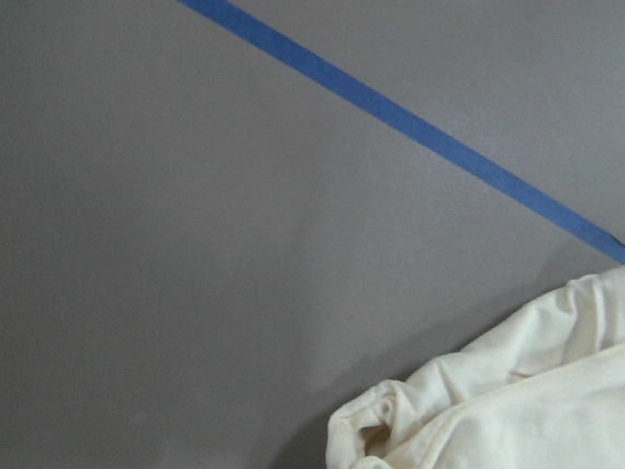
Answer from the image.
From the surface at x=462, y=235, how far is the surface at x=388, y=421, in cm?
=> Approximately 8 centimetres.
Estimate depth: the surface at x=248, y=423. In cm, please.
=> Estimated at 17 centimetres.
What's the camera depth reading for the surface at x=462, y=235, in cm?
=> The surface at x=462, y=235 sits about 20 centimetres away.
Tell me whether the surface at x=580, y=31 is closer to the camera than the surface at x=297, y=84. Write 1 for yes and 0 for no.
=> 0
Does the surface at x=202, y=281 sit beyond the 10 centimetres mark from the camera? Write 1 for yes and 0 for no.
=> 1
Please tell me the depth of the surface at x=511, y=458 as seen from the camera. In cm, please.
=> I'd estimate 19 centimetres.
